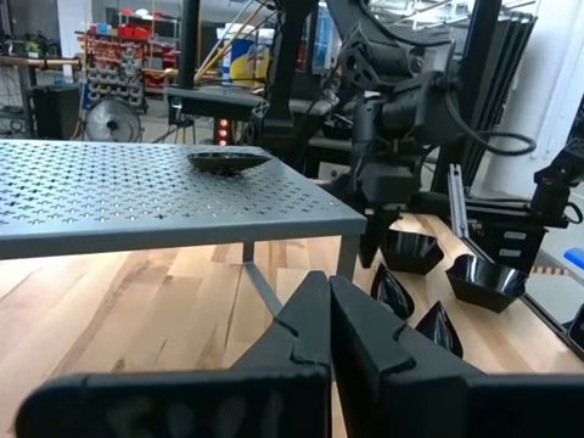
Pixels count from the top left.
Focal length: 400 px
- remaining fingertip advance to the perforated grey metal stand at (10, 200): 0.13 m
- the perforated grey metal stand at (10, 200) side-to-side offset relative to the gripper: Left: 0.18 m
